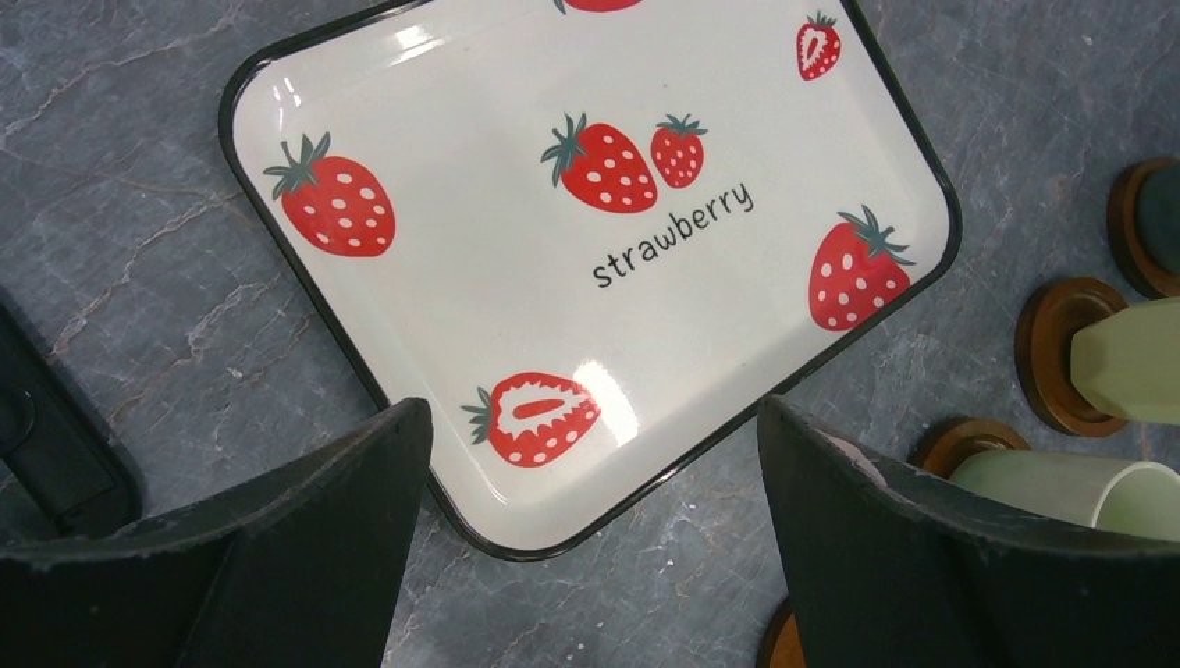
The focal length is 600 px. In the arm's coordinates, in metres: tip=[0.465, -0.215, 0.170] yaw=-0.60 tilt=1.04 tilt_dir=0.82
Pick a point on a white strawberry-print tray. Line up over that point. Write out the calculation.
White strawberry-print tray: pixel (604, 198)
Spot straight below the gripper: (515, 415)
Error right in the image ≈ 0.045 m
Error up in the image ≈ 0.115 m
Image right, in the arm's axes = (cos(yaw), sin(yaw)) = (cos(-0.60), sin(-0.60)) = (0.825, -0.565)
Image up, in the arm's axes = (-sin(yaw), cos(yaw)) = (0.565, 0.825)
Move = error right × image right + error up × image up = 0.045 × (0.825, -0.565) + 0.115 × (0.565, 0.825) = (0.102, 0.069) m
New position = tip + move = (0.465, -0.215) + (0.102, 0.069) = (0.567, -0.146) m
Length of the move = √(0.102² + 0.069²) = 0.123 m
Lined up before moving (within 0.02 m)? 0.123 ≥ 0.02, so no
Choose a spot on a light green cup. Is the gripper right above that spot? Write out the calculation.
Light green cup: pixel (1070, 483)
Spot straight below the gripper: (515, 415)
Error right in the image ≈ 0.263 m
Error up in the image ≈ -0.034 m
Image right, in the arm's axes = (cos(yaw), sin(yaw)) = (cos(-0.60), sin(-0.60)) = (0.825, -0.565)
Image up, in the arm's axes = (-sin(yaw), cos(yaw)) = (0.565, 0.825)
Move = error right × image right + error up × image up = 0.263 × (0.825, -0.565) + (-0.034) × (0.565, 0.825) = (0.198, -0.177) m
New position = tip + move = (0.465, -0.215) + (0.198, -0.177) = (0.663, -0.392) m
Length of the move = √(0.198² + (-0.177)²) = 0.266 m
Lined up (within 0.02 m)? 0.266 ≥ 0.02, so no
